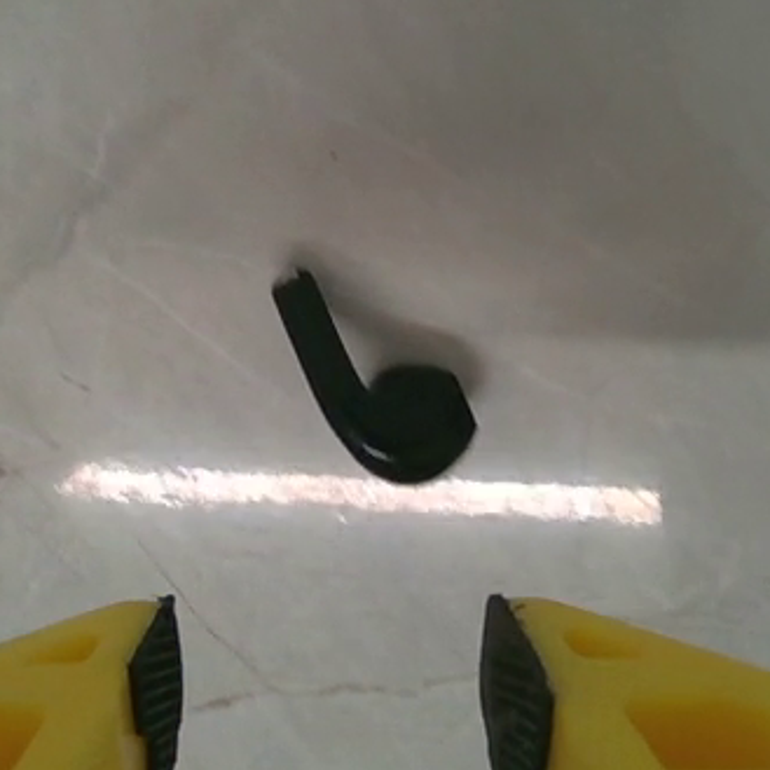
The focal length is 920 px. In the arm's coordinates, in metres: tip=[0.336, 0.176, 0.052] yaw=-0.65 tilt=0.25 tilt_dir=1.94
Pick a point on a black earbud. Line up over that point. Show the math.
Black earbud: pixel (406, 424)
Going straight down, the gripper lands at: (378, 487)
Error right in the picture ≈ 0.003 m
Error up in the picture ≈ 0.009 m
Picture right, in the arm's axes = (cos(yaw), sin(yaw)) = (cos(-0.65), sin(-0.65)) = (0.796, -0.605)
Picture up, in the arm's axes = (-sin(yaw), cos(yaw)) = (0.605, 0.796)
Move = error right × picture right + error up × picture up = 0.003 × (0.796, -0.605) + 0.009 × (0.605, 0.796) = (0.008, 0.005) m
Goal = tip + move = (0.336, 0.176) + (0.008, 0.005) = (0.344, 0.181) m
Length of the move = √(0.008² + 0.005²) = 0.009 m
Already lined up (within 0.02 m)? 0.009 < 0.02, so yes
